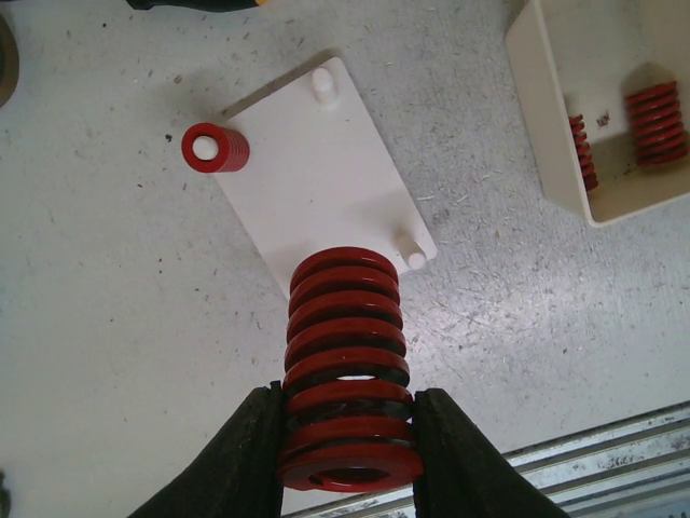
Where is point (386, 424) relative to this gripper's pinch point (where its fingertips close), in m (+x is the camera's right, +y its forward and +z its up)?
(0.006, -0.016, 0.003)

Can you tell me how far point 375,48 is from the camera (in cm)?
29.9

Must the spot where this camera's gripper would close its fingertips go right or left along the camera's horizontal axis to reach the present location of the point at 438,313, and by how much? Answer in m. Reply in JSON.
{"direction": "right", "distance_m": 0.070}

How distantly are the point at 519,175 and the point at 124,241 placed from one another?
0.311 m

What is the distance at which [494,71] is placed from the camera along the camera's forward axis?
302 millimetres

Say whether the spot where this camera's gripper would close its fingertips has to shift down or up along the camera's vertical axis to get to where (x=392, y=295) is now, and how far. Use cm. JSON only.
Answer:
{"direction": "up", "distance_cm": 2.6}

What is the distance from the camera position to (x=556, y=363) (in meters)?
0.353

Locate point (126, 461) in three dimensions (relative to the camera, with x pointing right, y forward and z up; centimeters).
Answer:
(-20.3, 37.4, -17.7)

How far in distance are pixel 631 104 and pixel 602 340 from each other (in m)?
0.185

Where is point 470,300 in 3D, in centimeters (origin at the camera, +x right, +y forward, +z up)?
(9.6, 34.1, -2.9)

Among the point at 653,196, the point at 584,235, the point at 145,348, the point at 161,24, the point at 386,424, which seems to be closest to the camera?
the point at 386,424

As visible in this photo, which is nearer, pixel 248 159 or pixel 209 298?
pixel 248 159

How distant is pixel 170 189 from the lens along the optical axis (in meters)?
0.321

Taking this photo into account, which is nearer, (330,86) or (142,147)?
(330,86)

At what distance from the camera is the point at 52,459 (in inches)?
14.72

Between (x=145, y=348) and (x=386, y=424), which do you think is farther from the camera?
(x=145, y=348)

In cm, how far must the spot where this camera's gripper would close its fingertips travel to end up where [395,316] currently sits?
2.4

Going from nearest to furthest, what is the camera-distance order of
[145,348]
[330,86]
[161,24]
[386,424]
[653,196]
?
[386,424]
[330,86]
[653,196]
[161,24]
[145,348]

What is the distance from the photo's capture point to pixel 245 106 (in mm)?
308

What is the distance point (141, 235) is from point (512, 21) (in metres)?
0.319

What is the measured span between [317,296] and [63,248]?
31.8 centimetres

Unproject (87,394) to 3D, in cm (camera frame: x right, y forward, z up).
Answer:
(-22.9, 36.0, -11.3)

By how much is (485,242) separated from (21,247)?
36.8 centimetres

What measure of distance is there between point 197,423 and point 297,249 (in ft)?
0.601

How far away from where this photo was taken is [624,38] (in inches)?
11.53

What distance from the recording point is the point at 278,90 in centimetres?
30.5

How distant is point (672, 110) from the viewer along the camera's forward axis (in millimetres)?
278
